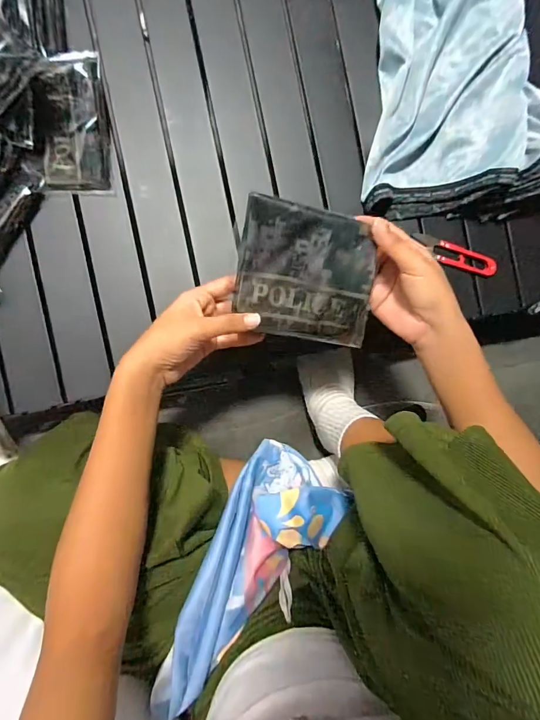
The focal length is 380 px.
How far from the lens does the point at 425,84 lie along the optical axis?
47.1 centimetres

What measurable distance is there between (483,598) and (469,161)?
468mm

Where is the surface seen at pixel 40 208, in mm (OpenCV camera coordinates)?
(-261, -173, 434)

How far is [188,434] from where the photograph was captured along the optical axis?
1.567 feet

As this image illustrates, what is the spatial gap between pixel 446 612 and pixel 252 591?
0.743 feet

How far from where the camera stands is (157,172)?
0.457 metres

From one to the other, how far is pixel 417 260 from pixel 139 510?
0.322 meters

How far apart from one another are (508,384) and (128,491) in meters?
0.511

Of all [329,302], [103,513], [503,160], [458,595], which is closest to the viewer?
[458,595]

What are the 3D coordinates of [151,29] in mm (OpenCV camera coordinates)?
(-141, -394, 455)

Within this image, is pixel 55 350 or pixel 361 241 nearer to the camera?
pixel 361 241

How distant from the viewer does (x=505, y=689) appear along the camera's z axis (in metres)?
0.208

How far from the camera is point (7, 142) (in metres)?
0.392

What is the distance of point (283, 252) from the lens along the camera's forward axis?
13.37 inches

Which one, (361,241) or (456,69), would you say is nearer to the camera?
(361,241)

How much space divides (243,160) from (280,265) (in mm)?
203

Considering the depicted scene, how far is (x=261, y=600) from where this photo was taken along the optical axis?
1.375ft

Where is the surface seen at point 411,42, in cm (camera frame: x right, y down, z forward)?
(17.1, -38.4, 46.3)

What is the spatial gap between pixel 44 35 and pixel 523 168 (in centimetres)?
56.9

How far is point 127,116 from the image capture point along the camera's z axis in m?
0.451

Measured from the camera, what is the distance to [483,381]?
35.1 centimetres

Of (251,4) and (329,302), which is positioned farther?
(251,4)

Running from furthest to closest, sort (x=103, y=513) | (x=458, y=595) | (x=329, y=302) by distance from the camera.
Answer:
(x=329, y=302), (x=103, y=513), (x=458, y=595)
